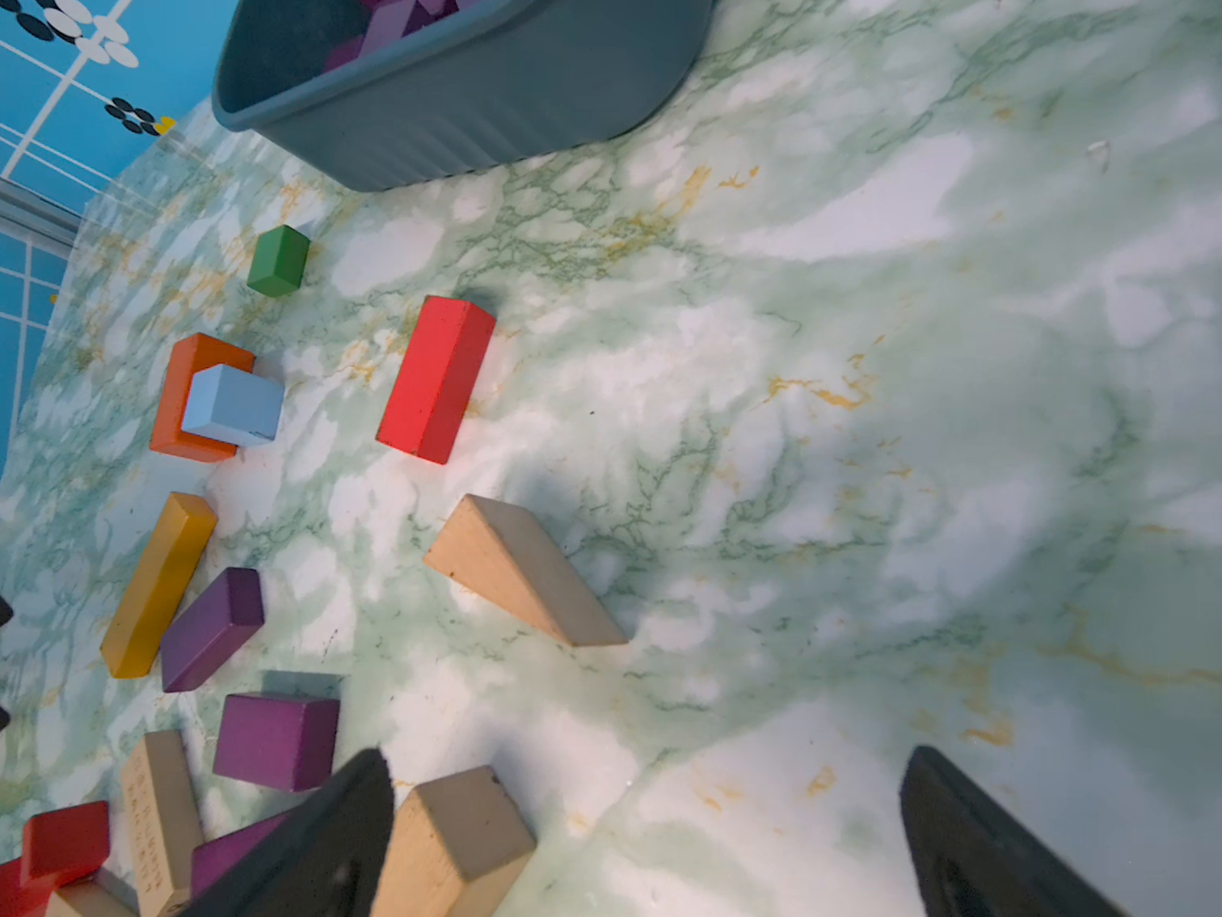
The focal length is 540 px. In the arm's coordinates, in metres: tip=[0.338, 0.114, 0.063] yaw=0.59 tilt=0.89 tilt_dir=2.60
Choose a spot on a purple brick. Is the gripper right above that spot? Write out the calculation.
Purple brick: pixel (210, 630)
Where the gripper would land: (729, 741)
Error right in the picture ≈ -0.240 m
Error up in the picture ≈ 0.027 m
Picture right, in the arm's axes = (cos(yaw), sin(yaw)) = (cos(0.59), sin(0.59)) = (0.831, 0.556)
Picture up, in the arm's axes = (-sin(yaw), cos(yaw)) = (-0.556, 0.831)
Move = error right × picture right + error up × picture up = -0.240 × (0.831, 0.556) + 0.027 × (-0.556, 0.831) = (-0.214, -0.111) m
Target = tip + move = (0.338, 0.114) + (-0.214, -0.111) = (0.124, 0.003) m
Length of the move = √((-0.214)² + (-0.111)²) = 0.241 m
Lined up (within 0.02 m)? 0.241 ≥ 0.02, so no
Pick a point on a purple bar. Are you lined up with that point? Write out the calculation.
Purple bar: pixel (205, 859)
Where the gripper would land: (729, 741)
Error right in the picture ≈ -0.195 m
Error up in the picture ≈ -0.048 m
Picture right, in the arm's axes = (cos(yaw), sin(yaw)) = (cos(0.59), sin(0.59)) = (0.831, 0.556)
Picture up, in the arm's axes = (-sin(yaw), cos(yaw)) = (-0.556, 0.831)
Move = error right × picture right + error up × picture up = -0.195 × (0.831, 0.556) + (-0.048) × (-0.556, 0.831) = (-0.135, -0.148) m
Target = tip + move = (0.338, 0.114) + (-0.135, -0.148) = (0.203, -0.034) m
Length of the move = √((-0.135)² + (-0.148)²) = 0.200 m
Lined up (within 0.02 m)? 0.200 ≥ 0.02, so no
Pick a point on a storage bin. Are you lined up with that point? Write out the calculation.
Storage bin: pixel (533, 73)
Where the gripper would land: (729, 741)
Error right in the picture ≈ -0.043 m
Error up in the picture ≈ 0.188 m
Picture right, in the arm's axes = (cos(yaw), sin(yaw)) = (cos(0.59), sin(0.59)) = (0.831, 0.556)
Picture up, in the arm's axes = (-sin(yaw), cos(yaw)) = (-0.556, 0.831)
Move = error right × picture right + error up × picture up = -0.043 × (0.831, 0.556) + 0.188 × (-0.556, 0.831) = (-0.140, 0.132) m
Target = tip + move = (0.338, 0.114) + (-0.140, 0.132) = (0.198, 0.246) m
Length of the move = √((-0.140)² + 0.132²) = 0.192 m
Lined up (within 0.02 m)? 0.192 ≥ 0.02, so no
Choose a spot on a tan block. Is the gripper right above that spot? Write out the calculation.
Tan block: pixel (157, 778)
Where the gripper would land: (729, 741)
Error right in the picture ≈ -0.265 m
Error up in the picture ≈ -0.032 m
Picture right, in the arm's axes = (cos(yaw), sin(yaw)) = (cos(0.59), sin(0.59)) = (0.831, 0.556)
Picture up, in the arm's axes = (-sin(yaw), cos(yaw)) = (-0.556, 0.831)
Move = error right × picture right + error up × picture up = -0.265 × (0.831, 0.556) + (-0.032) × (-0.556, 0.831) = (-0.202, -0.174) m
Target = tip + move = (0.338, 0.114) + (-0.202, -0.174) = (0.136, -0.060) m
Length of the move = √((-0.202)² + (-0.174)²) = 0.267 m
Lined up (within 0.02 m)? 0.267 ≥ 0.02, so no
